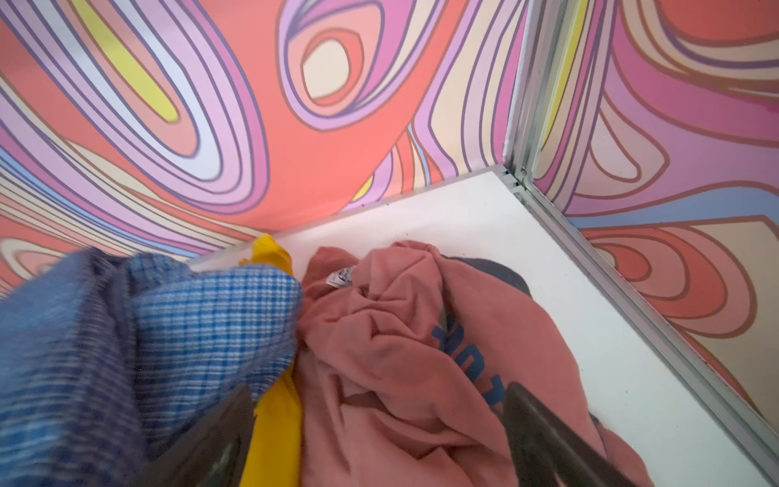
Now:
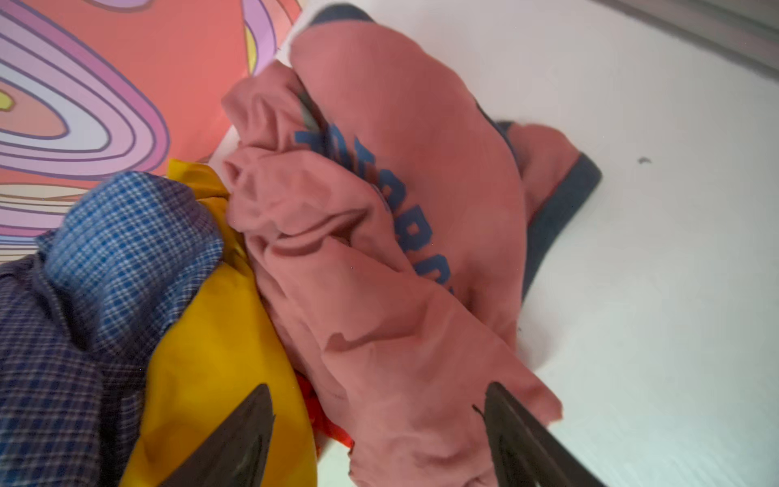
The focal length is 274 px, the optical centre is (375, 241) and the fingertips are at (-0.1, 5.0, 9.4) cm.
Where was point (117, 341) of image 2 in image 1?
[178, 421]
